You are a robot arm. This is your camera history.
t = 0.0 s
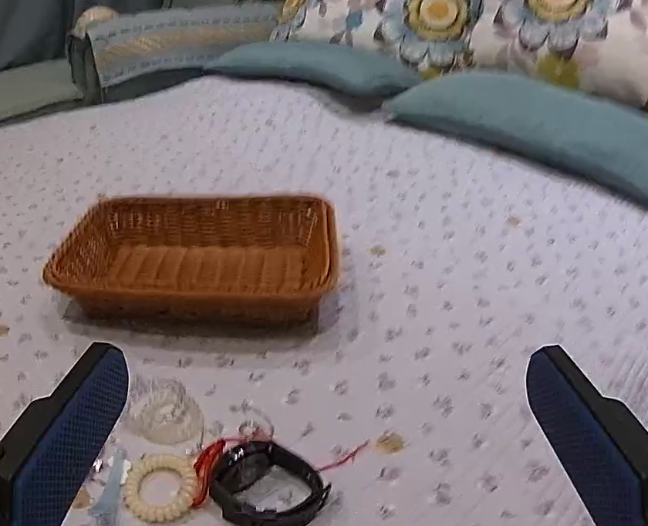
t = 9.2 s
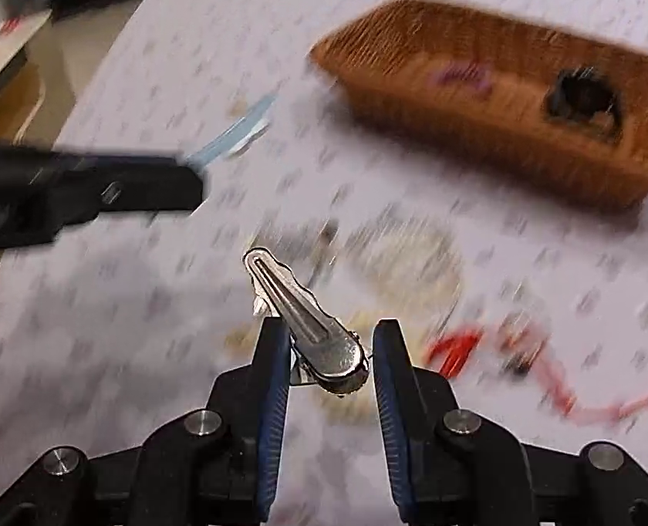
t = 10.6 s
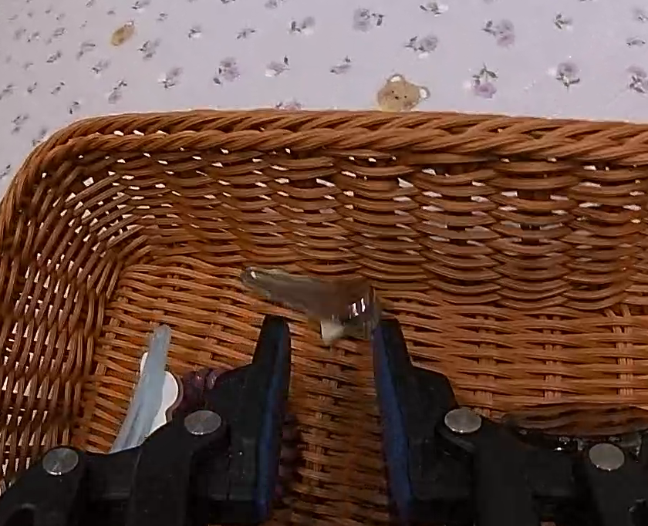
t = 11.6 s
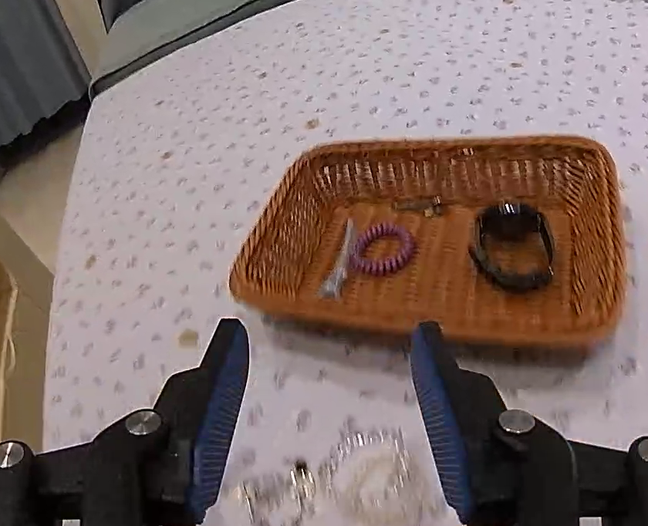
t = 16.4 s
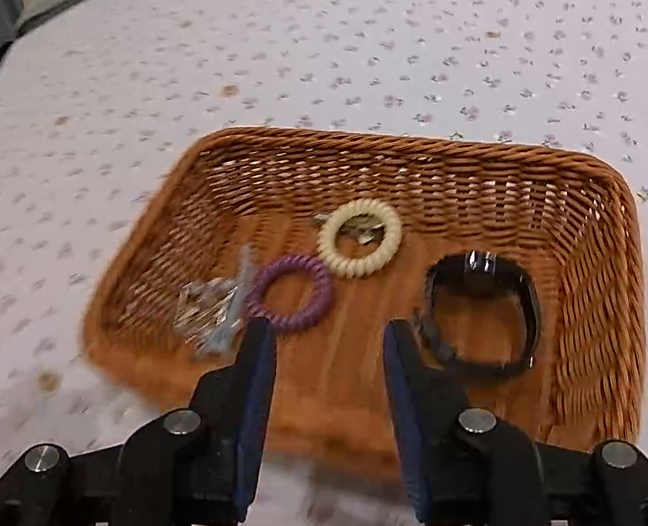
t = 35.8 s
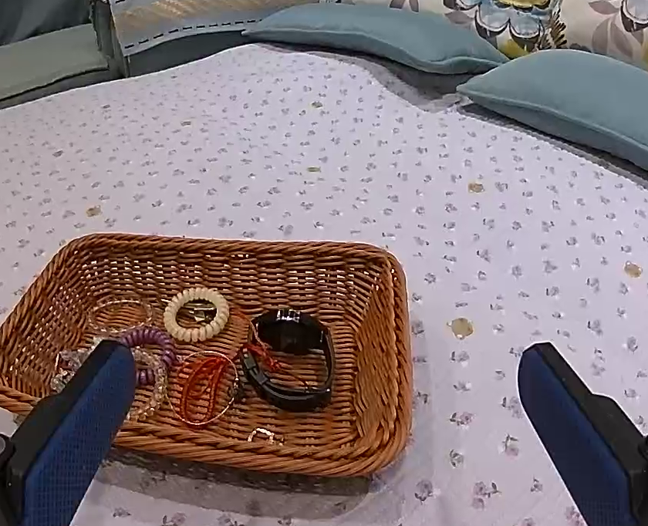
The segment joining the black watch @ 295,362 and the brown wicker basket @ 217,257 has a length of 0.107 meters.
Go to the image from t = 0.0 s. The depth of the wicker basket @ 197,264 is 0.520 meters.
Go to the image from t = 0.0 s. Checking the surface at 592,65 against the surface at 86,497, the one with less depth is the surface at 86,497.
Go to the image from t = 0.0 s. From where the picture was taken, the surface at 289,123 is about 0.973 meters away.
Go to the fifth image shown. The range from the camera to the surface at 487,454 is 0.073 meters.
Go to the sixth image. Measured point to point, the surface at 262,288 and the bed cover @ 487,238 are 0.259 meters apart.
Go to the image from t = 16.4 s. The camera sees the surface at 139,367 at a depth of 0.226 meters.
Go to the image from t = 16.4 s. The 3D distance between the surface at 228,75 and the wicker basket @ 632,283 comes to 0.438 meters.
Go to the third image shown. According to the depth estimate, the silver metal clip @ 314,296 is 0.164 meters from the camera.
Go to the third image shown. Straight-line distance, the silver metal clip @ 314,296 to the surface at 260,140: 0.057 meters.
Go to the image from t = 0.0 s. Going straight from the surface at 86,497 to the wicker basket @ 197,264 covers 0.299 meters.
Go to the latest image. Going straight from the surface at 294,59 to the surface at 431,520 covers 0.949 meters.
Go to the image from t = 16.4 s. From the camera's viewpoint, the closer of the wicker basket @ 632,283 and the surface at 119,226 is the wicker basket @ 632,283.
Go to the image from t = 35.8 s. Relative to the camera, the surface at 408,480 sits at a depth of 0.274 meters.
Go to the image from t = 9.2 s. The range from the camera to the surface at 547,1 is 0.552 meters.
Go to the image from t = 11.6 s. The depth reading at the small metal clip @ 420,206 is 0.424 meters.
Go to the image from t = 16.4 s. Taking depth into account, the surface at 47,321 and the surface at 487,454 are 0.347 meters apart.
